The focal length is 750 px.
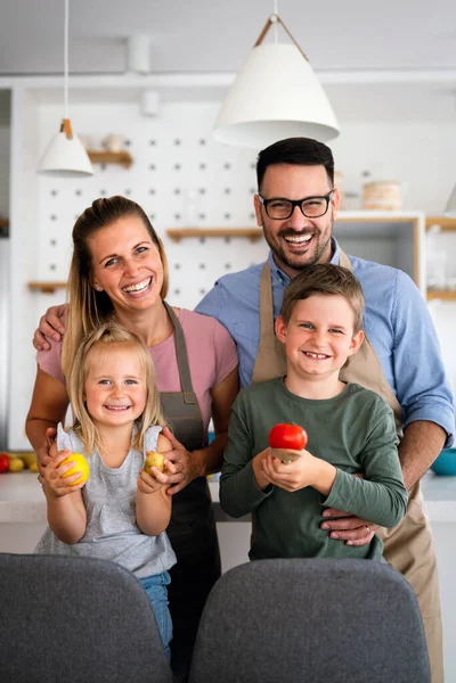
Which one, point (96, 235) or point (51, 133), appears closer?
point (96, 235)

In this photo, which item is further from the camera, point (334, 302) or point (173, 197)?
point (173, 197)

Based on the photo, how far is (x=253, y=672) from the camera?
36.5 inches

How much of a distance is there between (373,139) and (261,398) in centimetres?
361

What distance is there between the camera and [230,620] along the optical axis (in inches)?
36.3

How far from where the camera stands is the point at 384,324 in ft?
5.04

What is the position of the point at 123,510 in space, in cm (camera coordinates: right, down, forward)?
(-19, 31, 136)

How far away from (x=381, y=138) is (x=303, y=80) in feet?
10.2

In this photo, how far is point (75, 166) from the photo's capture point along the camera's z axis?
3.04m

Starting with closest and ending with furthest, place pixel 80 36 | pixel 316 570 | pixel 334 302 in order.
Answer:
pixel 316 570 → pixel 334 302 → pixel 80 36

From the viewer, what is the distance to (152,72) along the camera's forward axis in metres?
4.26

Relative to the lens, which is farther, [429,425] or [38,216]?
[38,216]

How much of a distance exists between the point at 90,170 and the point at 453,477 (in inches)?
74.7

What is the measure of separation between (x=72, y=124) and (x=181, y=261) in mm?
1080

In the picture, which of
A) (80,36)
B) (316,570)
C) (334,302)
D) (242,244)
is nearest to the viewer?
(316,570)

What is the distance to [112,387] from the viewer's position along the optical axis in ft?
4.58

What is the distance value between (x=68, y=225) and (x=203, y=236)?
2.82ft

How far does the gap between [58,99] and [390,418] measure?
378 cm

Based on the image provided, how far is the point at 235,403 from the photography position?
1399 millimetres

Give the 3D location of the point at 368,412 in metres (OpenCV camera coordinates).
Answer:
(0.25, 0.12, 1.31)

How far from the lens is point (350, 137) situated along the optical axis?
15.2ft

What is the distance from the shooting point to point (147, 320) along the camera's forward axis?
1.56 m

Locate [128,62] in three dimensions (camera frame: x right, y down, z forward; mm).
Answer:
(-505, -1417, 3803)
